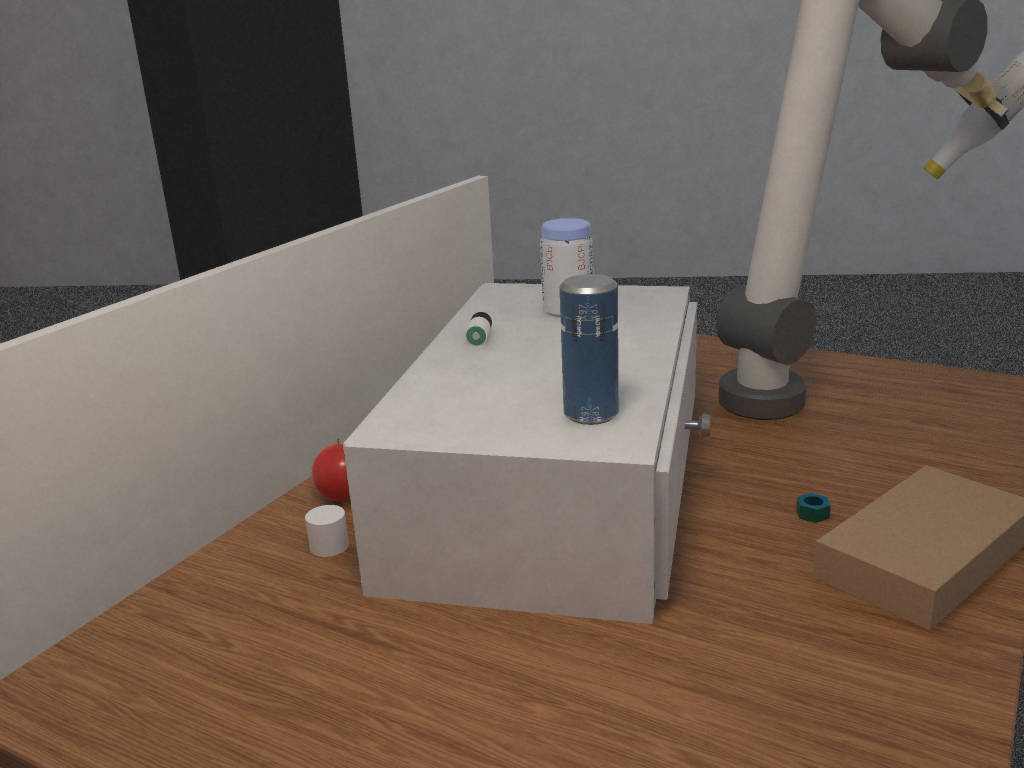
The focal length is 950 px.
Compute the depth of the spot at (441, 303) in camera coordinates. Roughly is fine. About 1629 millimetres.
Please tell me the depth of the bottle located at (980, 120) as seen from the camera. Roughly is fine. About 1432 millimetres.
Please give distance of the jar located at (563, 257) from the battery located at (478, 329). Roughly is fine. About 145 millimetres.
At what distance from the camera does the spot at (849, 176) appear? Roughly is fine. About 3851 millimetres.
Tell me how far into the scene the nut located at (813, 507) sits, measured from the camera. Roughly is fine. About 1026 millimetres.
What is the distance between the camera and the battery located at (478, 329)? Roughly is fine. About 1105 millimetres.
